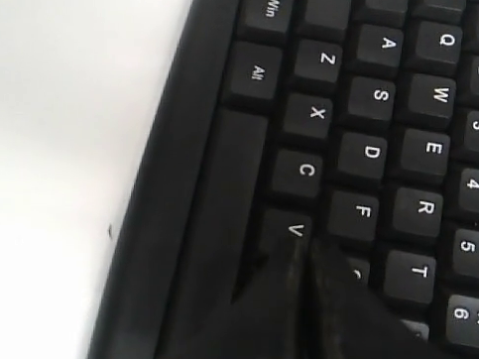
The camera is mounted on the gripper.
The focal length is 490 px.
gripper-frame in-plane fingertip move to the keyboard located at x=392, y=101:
right 3cm; up 4cm
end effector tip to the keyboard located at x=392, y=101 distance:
7cm
